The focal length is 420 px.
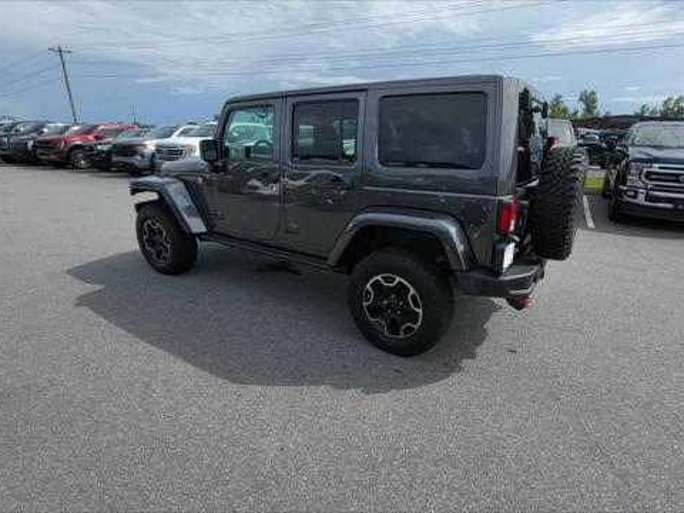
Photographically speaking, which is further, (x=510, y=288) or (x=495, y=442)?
(x=510, y=288)

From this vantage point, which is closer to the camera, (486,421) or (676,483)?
(676,483)

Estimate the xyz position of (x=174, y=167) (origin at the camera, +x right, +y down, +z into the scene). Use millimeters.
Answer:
(-1842, -990, 4804)

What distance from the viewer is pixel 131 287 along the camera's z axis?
464 centimetres

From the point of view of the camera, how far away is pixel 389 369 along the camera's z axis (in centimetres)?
300

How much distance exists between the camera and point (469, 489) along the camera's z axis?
1.99 meters

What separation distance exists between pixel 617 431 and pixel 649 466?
27 centimetres

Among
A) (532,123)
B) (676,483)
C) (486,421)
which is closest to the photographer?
(676,483)

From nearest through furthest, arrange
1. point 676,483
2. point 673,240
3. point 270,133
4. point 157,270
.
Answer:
point 676,483
point 270,133
point 157,270
point 673,240

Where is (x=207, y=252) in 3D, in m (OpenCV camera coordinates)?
(-1.80, -0.05, 5.81)

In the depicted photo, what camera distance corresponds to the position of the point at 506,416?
8.11ft

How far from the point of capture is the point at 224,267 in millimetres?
5220

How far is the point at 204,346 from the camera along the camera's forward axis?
3355 millimetres

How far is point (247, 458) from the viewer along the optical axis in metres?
2.24

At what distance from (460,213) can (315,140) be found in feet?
4.57

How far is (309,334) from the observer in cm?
352

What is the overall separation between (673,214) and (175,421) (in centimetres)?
748

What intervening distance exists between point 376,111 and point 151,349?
2.46m

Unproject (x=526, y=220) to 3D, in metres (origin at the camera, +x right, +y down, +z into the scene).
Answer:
(1.37, -0.27, 3.06)

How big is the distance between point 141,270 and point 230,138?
2.10m

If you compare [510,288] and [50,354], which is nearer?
[510,288]

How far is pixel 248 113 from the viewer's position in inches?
157

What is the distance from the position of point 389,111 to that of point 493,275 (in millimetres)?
1350
